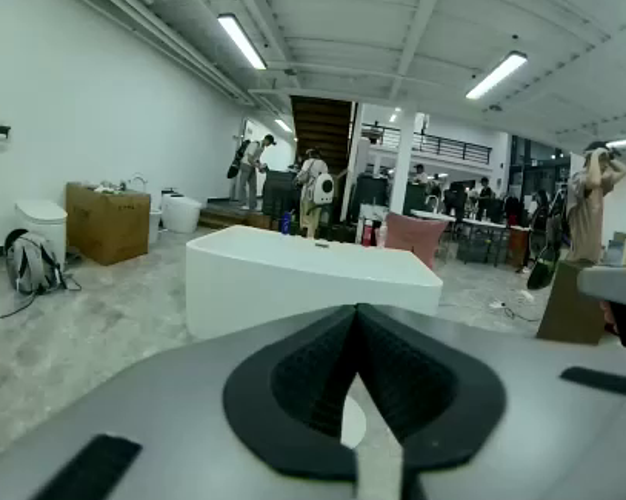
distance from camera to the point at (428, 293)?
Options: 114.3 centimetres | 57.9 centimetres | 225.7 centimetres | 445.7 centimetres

114.3 centimetres

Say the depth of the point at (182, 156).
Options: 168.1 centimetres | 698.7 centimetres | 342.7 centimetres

342.7 centimetres

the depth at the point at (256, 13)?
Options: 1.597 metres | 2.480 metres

1.597 metres

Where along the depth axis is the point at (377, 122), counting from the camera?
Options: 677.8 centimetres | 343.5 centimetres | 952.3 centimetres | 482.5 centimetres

482.5 centimetres

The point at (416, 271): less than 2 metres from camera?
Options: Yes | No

Yes

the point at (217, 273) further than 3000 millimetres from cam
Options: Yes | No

No

